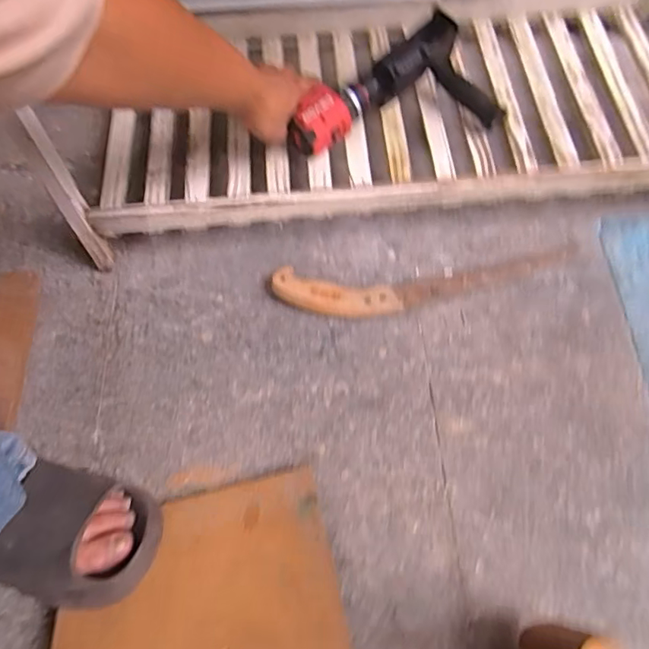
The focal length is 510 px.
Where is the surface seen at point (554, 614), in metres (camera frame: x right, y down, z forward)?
(0.230, 0.290, 0.511)

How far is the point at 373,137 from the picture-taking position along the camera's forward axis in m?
0.745

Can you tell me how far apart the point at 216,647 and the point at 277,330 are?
0.347m

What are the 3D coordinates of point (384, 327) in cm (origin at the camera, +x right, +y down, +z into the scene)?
(7.6, 0.3, 64.8)

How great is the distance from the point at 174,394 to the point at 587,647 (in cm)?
47.8

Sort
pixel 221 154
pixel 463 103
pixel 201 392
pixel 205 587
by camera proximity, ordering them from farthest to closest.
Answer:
pixel 221 154, pixel 463 103, pixel 201 392, pixel 205 587

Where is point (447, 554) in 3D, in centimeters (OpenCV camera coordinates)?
(12.9, 24.2, 53.8)

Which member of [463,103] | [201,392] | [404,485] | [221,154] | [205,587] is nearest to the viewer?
[205,587]

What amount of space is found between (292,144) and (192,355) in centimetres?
32.5

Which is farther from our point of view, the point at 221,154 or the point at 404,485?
the point at 221,154

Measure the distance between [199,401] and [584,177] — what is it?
546 mm

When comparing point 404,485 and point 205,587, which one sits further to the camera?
point 404,485

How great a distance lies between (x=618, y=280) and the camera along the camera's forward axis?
67.0 centimetres

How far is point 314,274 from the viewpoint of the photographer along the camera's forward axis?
2.267 ft

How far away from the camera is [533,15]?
2.574 ft

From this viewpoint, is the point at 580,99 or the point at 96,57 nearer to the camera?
the point at 96,57

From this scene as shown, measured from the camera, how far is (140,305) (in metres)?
0.679

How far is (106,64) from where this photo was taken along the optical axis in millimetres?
367

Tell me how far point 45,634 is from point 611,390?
671 millimetres

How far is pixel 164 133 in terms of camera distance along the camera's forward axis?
0.711m

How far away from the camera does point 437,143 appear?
2.528ft

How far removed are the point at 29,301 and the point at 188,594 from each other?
1.459ft

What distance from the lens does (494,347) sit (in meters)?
0.634
